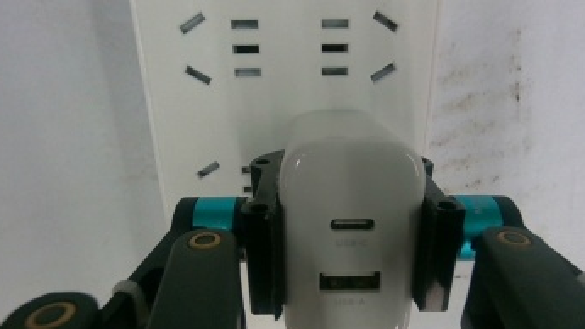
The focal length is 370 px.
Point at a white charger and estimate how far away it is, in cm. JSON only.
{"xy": [351, 177], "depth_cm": 7.3}
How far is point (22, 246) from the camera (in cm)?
15.5
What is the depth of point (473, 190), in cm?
15.5
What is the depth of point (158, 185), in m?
0.148
